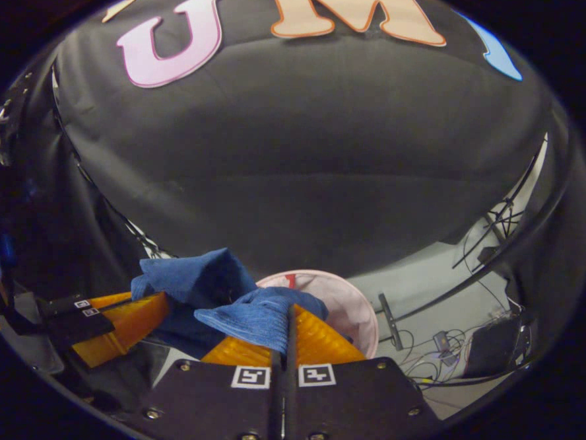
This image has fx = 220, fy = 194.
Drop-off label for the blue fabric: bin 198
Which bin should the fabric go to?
Bin 198
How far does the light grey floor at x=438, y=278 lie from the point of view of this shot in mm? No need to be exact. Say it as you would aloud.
eight hundred eighty-two millimetres
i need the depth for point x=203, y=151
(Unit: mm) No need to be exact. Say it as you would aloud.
four hundred twenty millimetres
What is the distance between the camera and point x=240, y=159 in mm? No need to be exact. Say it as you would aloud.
four hundred thirty-two millimetres
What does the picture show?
Two orange-fingered grippers handle a piece of blue fabric by a pale pink container, in front of a dark cloth backdrop.
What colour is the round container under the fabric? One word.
Pink
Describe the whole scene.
A gripper with orange fingers and black-and-white markers holds blue fabric near a pale pink round container. Another similar gripper is at the left, also by the fabric. Behind them hangs a large dark cloth with big colourful letters, and cables lie on the pale floor at the right.
